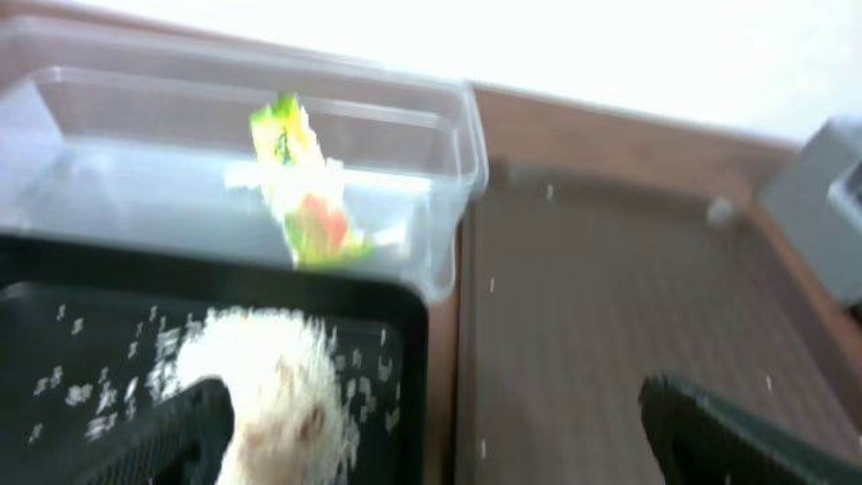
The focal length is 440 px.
Q1. Please say whether the black tray located at (109,283) lies to the right of the robot's hand.
A1. Nope.

Q2. If we only count the gripper's forward direction, how far is the dark brown serving tray located at (617,291) from the fingertips, in inches?
A2. 8.9 inches.

Q3. Side offset from my fingertips to the dark brown serving tray located at (617,291), in inches?
A3. 5.8 inches right.

Q4. How far must you still advance to be level with the black tray located at (109,283), in inches?
A4. 6.3 inches.

